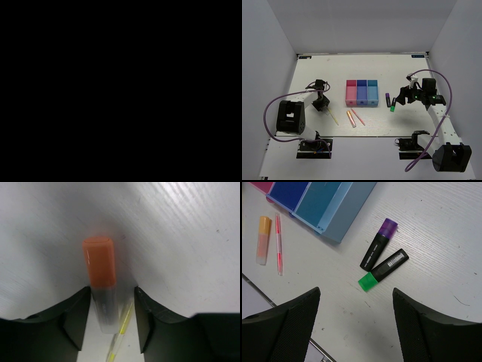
1. Give the depth of the thin yellow pen near [126, 318] relative to the camera.
Approx. 17.6 cm
2. Give the depth of the surface at [186, 195] relative to the camera.
Approx. 10.3 cm
3. Give the depth of the orange-capped highlighter near [98, 262] relative to the camera.
Approx. 11.9 cm
4. Give the depth of the surface at [29, 196] relative to the camera.
Approx. 10.4 cm
5. Give the depth of the surface at [167, 306] relative to the camera.
Approx. 16.5 cm
6. Give the depth of the surface at [169, 272] relative to the camera.
Approx. 13.9 cm
